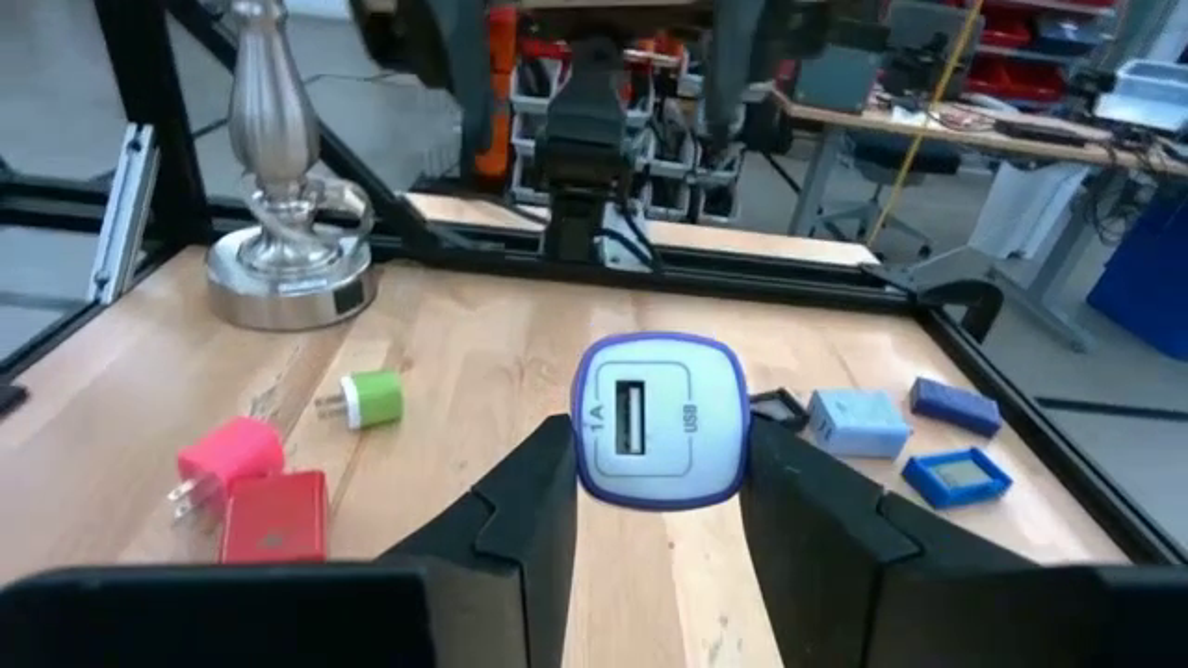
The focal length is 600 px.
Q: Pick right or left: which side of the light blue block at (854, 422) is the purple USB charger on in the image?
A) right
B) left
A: B) left
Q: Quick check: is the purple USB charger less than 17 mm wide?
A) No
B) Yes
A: A) No
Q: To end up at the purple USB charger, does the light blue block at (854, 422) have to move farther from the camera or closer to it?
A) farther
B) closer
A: B) closer
